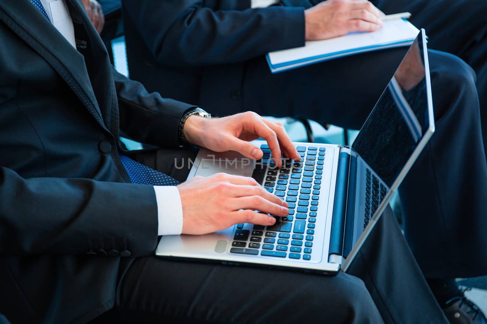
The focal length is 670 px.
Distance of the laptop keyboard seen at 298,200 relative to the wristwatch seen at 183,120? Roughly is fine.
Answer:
24cm
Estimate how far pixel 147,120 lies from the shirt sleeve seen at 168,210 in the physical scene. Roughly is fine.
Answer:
25cm
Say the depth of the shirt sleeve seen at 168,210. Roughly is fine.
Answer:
84cm
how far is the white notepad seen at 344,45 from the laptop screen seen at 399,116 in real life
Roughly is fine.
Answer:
36cm
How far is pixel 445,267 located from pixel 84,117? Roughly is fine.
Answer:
64cm
